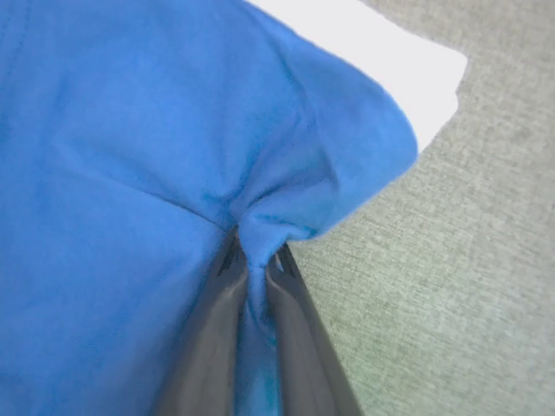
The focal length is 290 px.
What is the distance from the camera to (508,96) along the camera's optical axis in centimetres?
10.8

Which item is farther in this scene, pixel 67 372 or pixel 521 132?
pixel 521 132

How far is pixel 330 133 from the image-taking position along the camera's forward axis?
0.098 m

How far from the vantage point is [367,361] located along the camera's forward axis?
0.332 feet

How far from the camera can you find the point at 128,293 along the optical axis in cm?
9.3

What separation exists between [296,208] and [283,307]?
0.032 metres

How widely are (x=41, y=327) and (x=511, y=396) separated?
0.539ft

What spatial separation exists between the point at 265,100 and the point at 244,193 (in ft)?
0.112

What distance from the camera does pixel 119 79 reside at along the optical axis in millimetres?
100

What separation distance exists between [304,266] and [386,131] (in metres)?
0.052

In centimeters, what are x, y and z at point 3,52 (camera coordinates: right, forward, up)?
(-11.0, 9.8, 6.3)

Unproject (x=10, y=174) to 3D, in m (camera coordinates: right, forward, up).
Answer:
(-0.101, 0.096, 0.013)

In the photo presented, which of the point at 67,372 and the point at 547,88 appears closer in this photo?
the point at 67,372

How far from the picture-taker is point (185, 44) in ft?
0.334

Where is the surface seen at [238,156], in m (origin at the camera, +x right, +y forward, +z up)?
(-0.014, 0.099, 0.018)

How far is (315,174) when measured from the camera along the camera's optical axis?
0.314ft

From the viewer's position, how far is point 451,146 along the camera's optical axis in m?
0.105

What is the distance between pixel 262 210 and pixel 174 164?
36mm

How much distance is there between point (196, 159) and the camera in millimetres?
98
